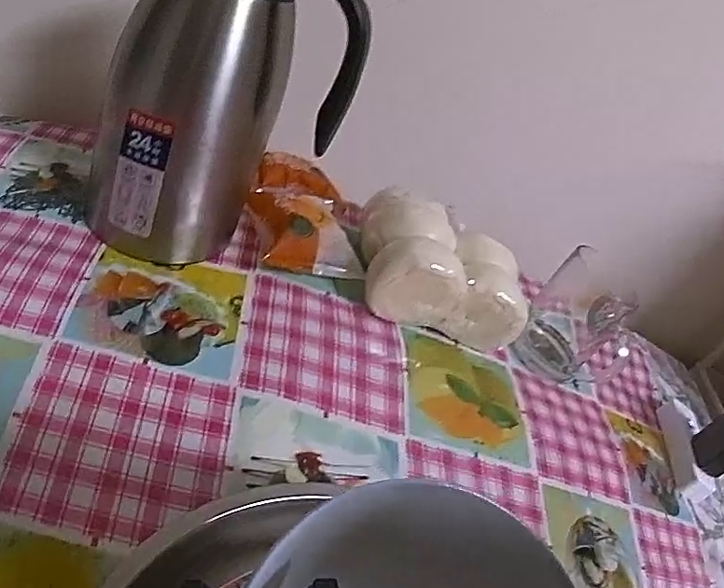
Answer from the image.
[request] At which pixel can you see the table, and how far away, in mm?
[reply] (110, 388), 317 millimetres
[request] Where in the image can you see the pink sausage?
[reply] no pink sausage in this image
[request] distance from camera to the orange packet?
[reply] about 480 millimetres
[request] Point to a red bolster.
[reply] not in this picture
